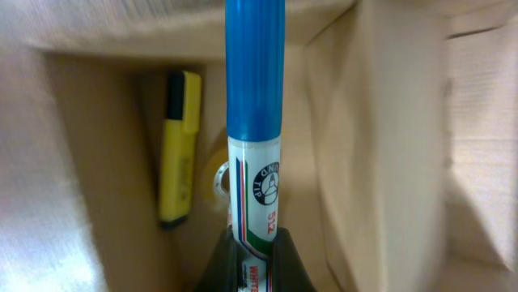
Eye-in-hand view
real length of the yellow highlighter at x=184, y=81?
120mm

Determine whether the yellow highlighter at x=184, y=81 is narrower than 60mm.
yes

depth from camera for the yellow highlighter at x=184, y=81
188mm

